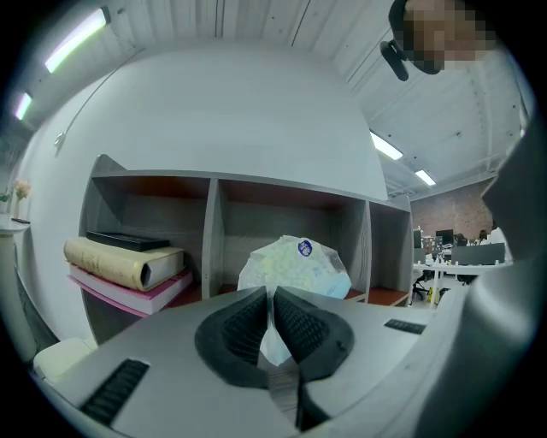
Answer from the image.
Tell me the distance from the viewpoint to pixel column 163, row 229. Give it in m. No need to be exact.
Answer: Seen from the camera, pixel column 163, row 229 lies at a depth of 0.26 meters.
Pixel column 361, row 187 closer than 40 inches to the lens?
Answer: Yes.
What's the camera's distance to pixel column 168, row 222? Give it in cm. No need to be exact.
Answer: Pixel column 168, row 222 is at a depth of 27 centimeters.
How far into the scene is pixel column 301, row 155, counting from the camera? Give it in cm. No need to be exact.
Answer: Looking through the camera, pixel column 301, row 155 is about 39 centimeters away.
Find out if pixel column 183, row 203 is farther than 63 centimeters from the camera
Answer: No.
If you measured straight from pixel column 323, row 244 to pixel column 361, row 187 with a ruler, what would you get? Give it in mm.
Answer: Between pixel column 323, row 244 and pixel column 361, row 187, the distance is 286 millimeters.
